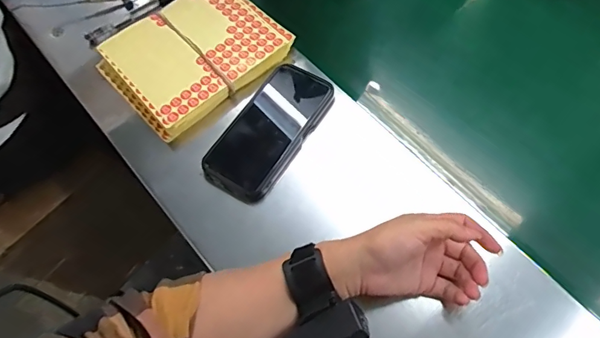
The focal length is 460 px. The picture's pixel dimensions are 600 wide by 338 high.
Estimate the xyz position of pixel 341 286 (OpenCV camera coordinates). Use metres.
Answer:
(0.037, 0.103, 0.403)

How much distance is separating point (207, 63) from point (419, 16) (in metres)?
0.388

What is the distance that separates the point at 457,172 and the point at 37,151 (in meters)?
0.679

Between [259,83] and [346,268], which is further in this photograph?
[259,83]

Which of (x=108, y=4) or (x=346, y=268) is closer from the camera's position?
(x=346, y=268)

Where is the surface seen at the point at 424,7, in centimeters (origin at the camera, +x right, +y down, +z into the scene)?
(20.9, -27.0, 73.8)

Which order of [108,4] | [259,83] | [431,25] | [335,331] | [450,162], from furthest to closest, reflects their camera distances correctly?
[431,25] → [108,4] → [259,83] → [450,162] → [335,331]

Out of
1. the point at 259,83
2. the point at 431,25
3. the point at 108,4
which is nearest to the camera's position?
the point at 259,83

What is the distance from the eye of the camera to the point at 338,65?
0.790 metres

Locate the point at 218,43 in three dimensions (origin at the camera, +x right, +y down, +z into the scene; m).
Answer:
(-0.098, -0.153, 0.566)

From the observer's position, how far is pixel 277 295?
1.296 feet

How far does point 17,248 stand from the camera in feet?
2.654

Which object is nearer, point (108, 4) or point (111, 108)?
point (108, 4)

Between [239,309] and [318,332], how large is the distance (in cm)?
6.9

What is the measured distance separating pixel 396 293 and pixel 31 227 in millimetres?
658

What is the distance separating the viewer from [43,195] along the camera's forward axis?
819 mm

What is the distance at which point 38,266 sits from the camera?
858mm

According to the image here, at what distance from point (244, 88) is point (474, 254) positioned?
33.0 cm

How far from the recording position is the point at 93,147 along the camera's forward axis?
0.846 meters

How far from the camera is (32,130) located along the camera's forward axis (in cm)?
78.1

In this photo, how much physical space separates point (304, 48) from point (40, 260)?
0.593 m

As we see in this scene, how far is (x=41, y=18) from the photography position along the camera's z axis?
0.648 m

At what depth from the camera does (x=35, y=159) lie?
2.659 feet
